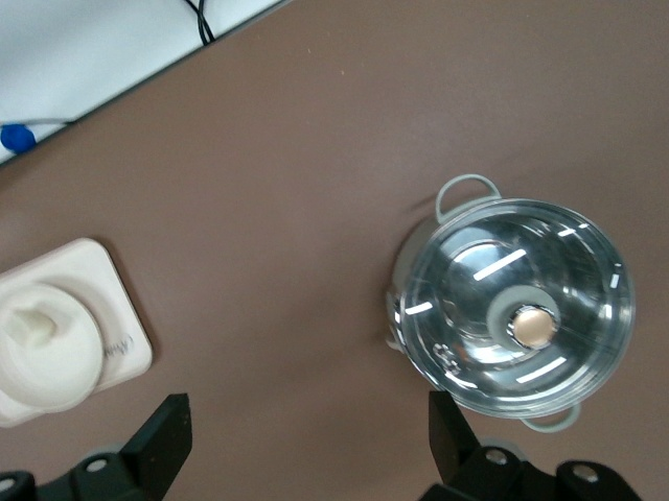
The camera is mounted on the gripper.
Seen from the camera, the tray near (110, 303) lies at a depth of 620 millimetres.
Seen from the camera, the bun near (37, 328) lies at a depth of 605 millimetres.
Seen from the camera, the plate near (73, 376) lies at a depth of 636 millimetres.
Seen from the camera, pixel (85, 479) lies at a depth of 98 millimetres.
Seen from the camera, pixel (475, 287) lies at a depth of 540 millimetres.
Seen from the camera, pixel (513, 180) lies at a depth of 545 millimetres.
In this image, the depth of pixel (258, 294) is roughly 598 millimetres.
